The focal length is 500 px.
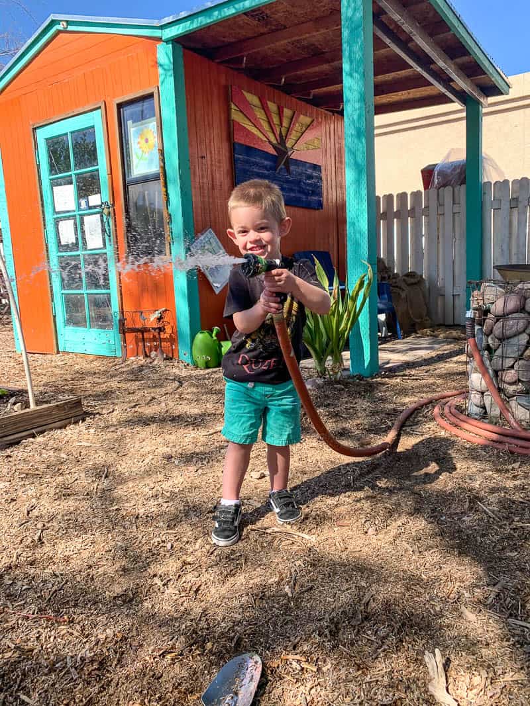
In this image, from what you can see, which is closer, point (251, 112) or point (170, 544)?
point (170, 544)

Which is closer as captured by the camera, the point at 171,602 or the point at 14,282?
the point at 171,602

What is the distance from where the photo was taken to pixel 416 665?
1.22 metres

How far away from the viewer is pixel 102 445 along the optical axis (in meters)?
2.93

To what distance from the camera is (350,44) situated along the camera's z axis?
3.88 metres

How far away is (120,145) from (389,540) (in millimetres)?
4887

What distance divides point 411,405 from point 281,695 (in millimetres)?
2413

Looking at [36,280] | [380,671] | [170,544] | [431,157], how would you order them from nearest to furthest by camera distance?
[380,671], [170,544], [36,280], [431,157]

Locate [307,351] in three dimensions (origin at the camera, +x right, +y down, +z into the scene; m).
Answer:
(0.43, -0.01, 5.07)

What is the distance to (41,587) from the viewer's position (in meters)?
1.61

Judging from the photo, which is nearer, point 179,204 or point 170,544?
point 170,544

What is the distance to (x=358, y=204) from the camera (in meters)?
4.01

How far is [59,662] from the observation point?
4.24 ft

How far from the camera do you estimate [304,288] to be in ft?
5.51

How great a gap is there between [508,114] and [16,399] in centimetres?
1399

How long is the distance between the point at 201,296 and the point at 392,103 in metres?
4.51

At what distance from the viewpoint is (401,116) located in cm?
1470

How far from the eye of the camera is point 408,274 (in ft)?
22.4

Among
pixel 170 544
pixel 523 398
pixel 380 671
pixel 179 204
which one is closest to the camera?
pixel 380 671

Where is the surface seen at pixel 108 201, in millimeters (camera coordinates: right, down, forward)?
(-1672, -1625, 5391)

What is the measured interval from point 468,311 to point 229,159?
12.1 feet

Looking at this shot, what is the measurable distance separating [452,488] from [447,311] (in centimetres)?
528

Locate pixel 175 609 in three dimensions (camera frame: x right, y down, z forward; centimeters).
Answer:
(-26, 75, 147)
